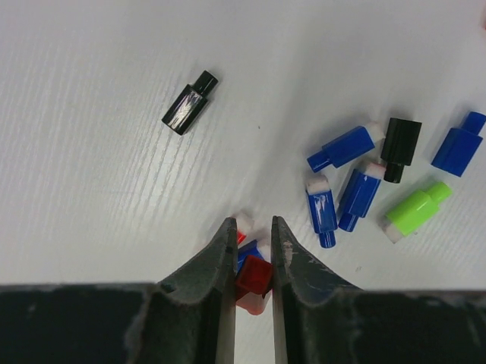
I'd like the real length of the blue cap located at (463, 140), please. Give it in millimetres. -> 33 mm
How wide should I open the fingers to get around the blue cap located at (463, 140), in millimetres? -> 16 mm
What is the depth value of the blue cap located at (463, 140), in millimetres? -> 167 mm
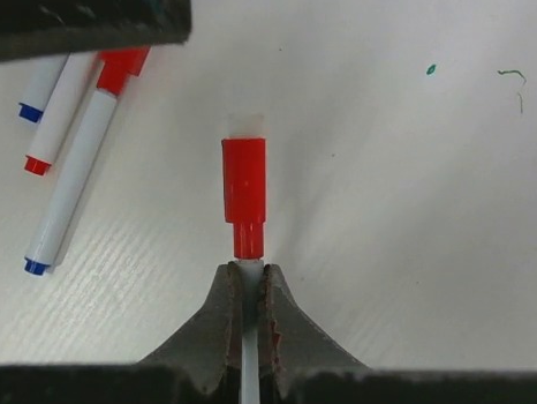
I'd like the real length of the red cap located at (244, 150), please. Give it in millimetres. -> 34 mm
How wide should I open the fingers to get around the red cap located at (244, 150), in millimetres? -> 11 mm
What is the depth value of the thin white pen barrel located at (85, 144), in millimetres? -> 189 mm
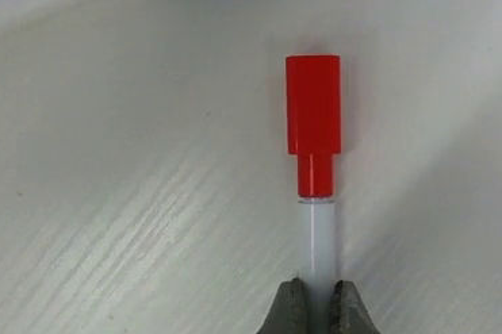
What is the depth value of the red cap located at (311, 69), in millimetres? -> 137 mm
